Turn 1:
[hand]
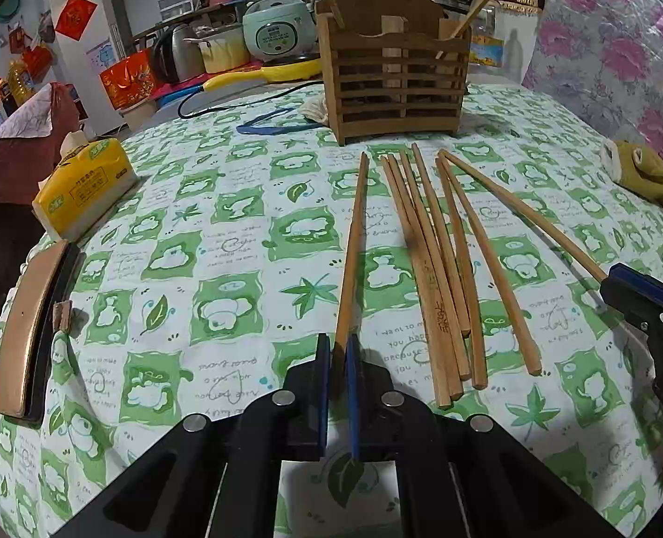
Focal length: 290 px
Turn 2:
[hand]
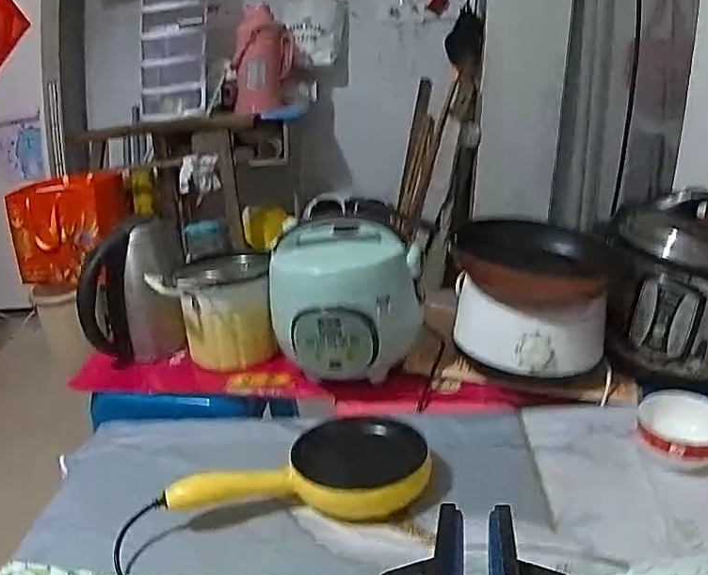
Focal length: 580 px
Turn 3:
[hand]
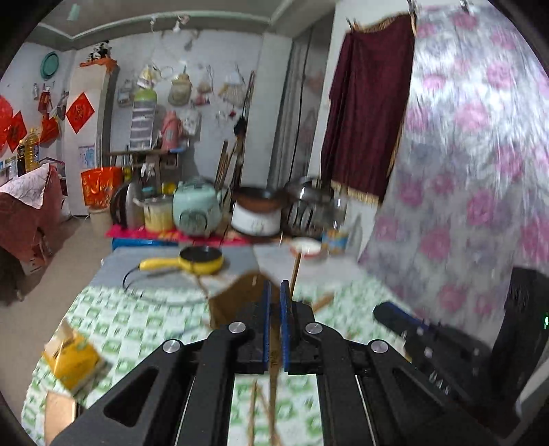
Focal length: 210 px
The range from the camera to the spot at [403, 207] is 0.628 meters.
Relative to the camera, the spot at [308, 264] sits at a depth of 0.778 meters.
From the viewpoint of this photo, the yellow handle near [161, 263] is 0.584 meters away.
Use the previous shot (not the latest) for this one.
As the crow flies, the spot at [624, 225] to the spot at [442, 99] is 1.502 meters.
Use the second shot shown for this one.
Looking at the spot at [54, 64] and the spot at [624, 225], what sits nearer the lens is the spot at [624, 225].
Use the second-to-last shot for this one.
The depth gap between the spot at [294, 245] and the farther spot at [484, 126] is 1.237 meters.
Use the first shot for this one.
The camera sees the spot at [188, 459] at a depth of 0.048 meters.
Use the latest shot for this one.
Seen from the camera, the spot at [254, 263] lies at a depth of 0.747 meters.
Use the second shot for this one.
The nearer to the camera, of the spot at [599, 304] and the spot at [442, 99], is the spot at [599, 304].
